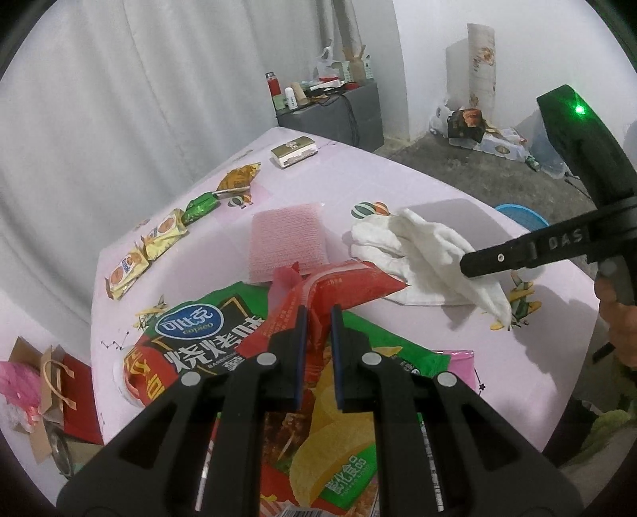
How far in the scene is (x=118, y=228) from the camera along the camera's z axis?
709 millimetres

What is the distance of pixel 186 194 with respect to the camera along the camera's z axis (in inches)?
18.15

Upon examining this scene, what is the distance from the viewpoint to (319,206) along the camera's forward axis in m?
0.297

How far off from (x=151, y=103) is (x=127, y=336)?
0.810m

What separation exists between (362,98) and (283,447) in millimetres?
1301

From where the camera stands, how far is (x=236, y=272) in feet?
0.907

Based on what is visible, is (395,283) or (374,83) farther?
(374,83)

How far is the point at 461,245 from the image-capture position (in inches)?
7.11

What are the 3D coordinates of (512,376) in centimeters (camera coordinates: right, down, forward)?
(15.6, 10.0, 13.3)

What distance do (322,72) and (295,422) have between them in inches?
55.74

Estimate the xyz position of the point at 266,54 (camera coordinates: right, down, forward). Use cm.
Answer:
(-25.0, -93.1, 84.4)

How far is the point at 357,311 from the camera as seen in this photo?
0.699ft

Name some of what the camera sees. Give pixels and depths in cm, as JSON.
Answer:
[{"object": "gold-and-white box", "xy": [295, 151], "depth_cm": 40.2}, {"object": "chip bag", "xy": [199, 342], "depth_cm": 14.1}, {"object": "pink table", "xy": [398, 175], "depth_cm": 33.5}, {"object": "red wrapper", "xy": [339, 282], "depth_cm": 13.5}, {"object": "grey cabinet", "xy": [335, 111], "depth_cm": 96.5}, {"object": "red flask", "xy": [274, 84], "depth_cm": 91.9}]

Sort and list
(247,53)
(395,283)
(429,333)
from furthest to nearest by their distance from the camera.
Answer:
(247,53) → (429,333) → (395,283)

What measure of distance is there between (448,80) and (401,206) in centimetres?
167.5

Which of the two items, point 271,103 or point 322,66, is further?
point 322,66

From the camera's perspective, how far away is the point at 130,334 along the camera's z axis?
0.810ft

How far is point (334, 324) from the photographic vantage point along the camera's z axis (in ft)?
0.317
